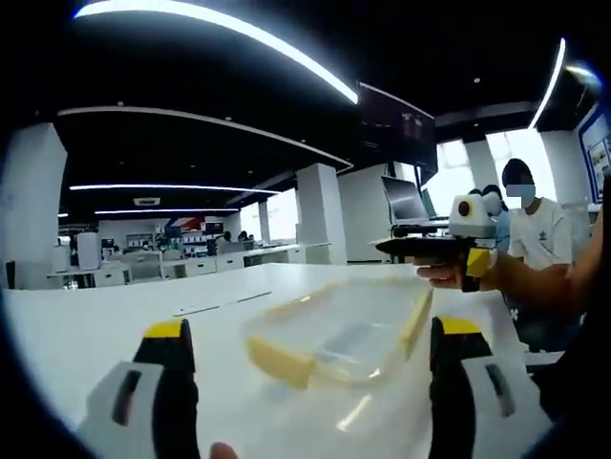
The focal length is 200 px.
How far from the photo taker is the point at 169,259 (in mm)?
2266

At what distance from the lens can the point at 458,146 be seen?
346.3 cm

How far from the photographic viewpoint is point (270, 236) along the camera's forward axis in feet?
19.040

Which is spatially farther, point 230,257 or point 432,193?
point 432,193

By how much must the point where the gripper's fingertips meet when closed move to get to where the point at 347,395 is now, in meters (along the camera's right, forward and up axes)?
(0.036, 0.012, -0.103)

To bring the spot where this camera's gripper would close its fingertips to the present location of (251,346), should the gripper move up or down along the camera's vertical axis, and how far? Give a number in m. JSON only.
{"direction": "down", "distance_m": 0.035}

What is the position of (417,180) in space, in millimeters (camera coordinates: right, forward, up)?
(933, 1551, 420)

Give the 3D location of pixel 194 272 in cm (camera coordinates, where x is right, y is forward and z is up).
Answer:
(-134.0, 200.9, -50.1)

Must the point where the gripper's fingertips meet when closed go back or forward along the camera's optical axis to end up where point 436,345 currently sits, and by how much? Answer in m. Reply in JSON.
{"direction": "back", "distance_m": 0.053}

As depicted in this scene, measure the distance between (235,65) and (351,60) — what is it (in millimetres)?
1409

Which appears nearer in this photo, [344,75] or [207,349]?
[207,349]

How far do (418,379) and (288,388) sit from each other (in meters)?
0.129

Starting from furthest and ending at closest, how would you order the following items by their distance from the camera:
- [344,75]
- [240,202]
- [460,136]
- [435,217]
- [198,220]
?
[240,202]
[198,220]
[460,136]
[344,75]
[435,217]

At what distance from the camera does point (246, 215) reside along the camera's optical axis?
616.8 centimetres

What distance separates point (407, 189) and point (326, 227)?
3.383m

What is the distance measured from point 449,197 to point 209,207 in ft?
21.073

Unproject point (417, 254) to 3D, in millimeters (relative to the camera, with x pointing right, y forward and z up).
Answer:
(160, 271, -39)

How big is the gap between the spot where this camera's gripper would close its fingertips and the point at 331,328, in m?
0.205

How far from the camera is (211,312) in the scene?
1.295 feet

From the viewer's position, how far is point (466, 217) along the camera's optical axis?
0.226 meters

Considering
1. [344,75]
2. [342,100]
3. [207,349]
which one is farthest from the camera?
[342,100]

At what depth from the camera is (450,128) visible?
320.5 cm

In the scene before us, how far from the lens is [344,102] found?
104.25 inches

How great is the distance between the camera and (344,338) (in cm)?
25.7

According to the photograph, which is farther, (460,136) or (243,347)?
(460,136)

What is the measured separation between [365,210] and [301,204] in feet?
5.191

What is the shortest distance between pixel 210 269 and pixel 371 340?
7.621 feet
